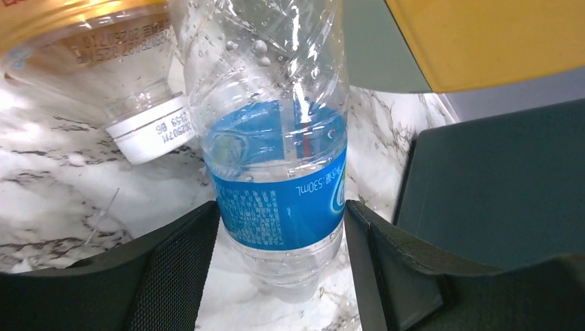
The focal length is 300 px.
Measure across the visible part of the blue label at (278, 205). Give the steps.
Actual span ≈ 5.5 cm
Edge pixels: (222, 216), (343, 194)
Span in pixels = √((343 - 222)² + (216 - 194)²) = 123 px
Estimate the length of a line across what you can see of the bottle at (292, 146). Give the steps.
Actual span ≈ 5.7 cm
Edge pixels: (204, 154), (346, 142)
Span in pixels = √((346 - 204)² + (154 - 142)²) = 143 px
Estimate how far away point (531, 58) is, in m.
0.130
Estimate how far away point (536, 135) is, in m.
0.266
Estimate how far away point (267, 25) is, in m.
0.096
